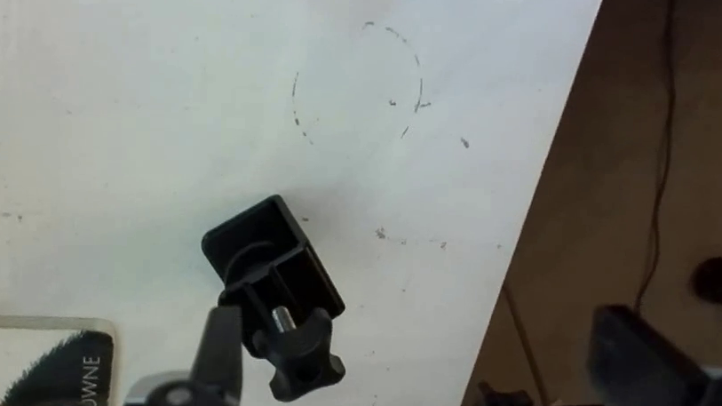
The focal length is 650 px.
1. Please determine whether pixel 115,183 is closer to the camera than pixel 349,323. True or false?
True
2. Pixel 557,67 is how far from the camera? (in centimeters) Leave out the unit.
39.3
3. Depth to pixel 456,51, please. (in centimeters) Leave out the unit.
36.8
